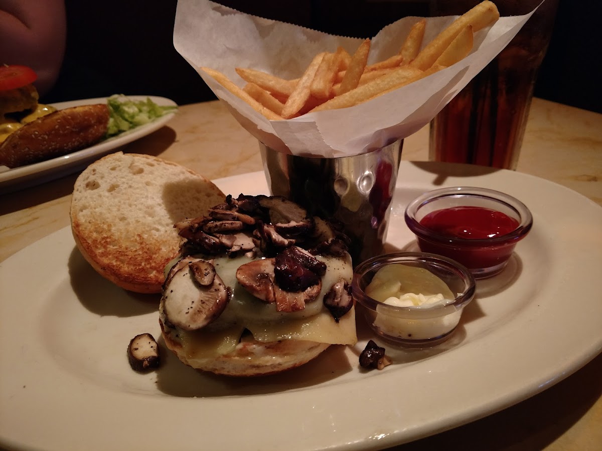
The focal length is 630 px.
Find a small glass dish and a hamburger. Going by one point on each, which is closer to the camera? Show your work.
Small glass dish: pixel (470, 247), depth: about 37.6 cm
Hamburger: pixel (217, 265), depth: about 32.2 cm
Depths: 32.2 < 37.6
Answer: hamburger
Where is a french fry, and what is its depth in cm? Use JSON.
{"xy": [373, 88], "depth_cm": 35.5}
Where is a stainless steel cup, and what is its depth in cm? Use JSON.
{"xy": [341, 191], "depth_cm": 38.0}
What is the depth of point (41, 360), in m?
0.325
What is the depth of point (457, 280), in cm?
36.2
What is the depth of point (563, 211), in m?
0.406
